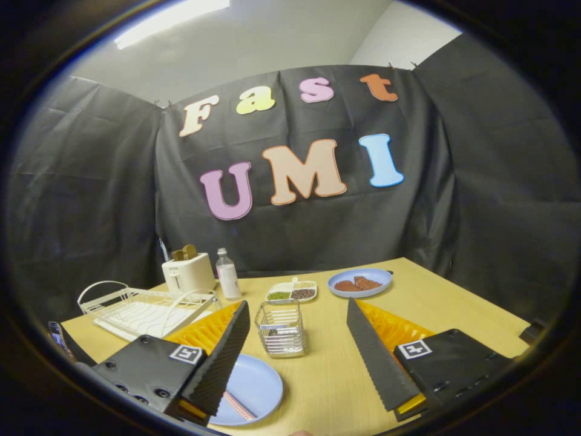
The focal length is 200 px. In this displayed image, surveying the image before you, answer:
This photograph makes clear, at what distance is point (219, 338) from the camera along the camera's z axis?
0.085 meters

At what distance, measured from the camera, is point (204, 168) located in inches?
39.76

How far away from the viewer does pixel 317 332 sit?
13.50 inches

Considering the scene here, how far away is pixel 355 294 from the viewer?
1.520 feet

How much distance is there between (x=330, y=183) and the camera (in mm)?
894

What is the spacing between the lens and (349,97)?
858 millimetres

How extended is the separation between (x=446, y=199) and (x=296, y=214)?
2.431ft

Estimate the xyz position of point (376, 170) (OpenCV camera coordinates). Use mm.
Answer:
(395, -258, 839)

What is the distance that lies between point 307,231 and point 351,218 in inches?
8.71

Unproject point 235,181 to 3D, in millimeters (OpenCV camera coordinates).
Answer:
(-283, -218, 982)

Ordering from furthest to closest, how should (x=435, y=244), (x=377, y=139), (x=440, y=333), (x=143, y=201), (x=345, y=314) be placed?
(x=143, y=201)
(x=377, y=139)
(x=435, y=244)
(x=345, y=314)
(x=440, y=333)

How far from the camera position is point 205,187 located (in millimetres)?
1011

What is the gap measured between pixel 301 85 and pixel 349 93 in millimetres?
284

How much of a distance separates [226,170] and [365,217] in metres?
0.753

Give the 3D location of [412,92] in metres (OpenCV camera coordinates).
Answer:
(0.671, -0.832, 0.736)

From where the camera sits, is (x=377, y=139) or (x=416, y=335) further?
(x=377, y=139)

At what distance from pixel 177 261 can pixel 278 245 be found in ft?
1.614

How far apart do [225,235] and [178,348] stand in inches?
38.99

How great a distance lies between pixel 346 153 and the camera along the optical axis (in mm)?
878

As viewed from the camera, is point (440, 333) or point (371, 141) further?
point (371, 141)

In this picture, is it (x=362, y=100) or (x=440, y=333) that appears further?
(x=362, y=100)

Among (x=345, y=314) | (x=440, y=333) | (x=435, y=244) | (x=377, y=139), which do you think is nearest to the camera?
(x=440, y=333)

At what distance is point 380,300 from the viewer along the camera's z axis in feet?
1.414
